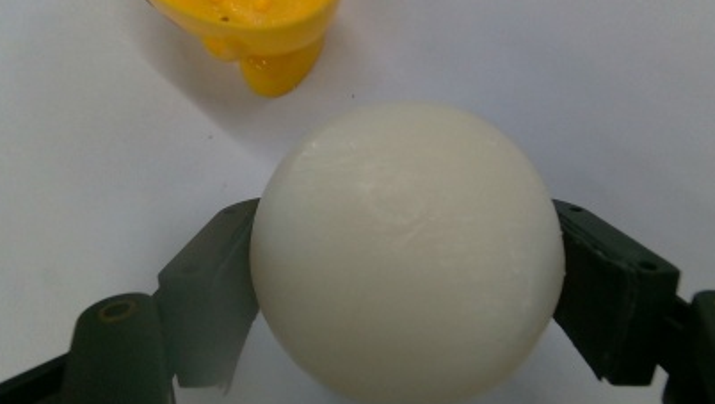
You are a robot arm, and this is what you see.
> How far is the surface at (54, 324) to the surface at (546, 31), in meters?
0.249
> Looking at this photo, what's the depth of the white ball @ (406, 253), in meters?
0.069
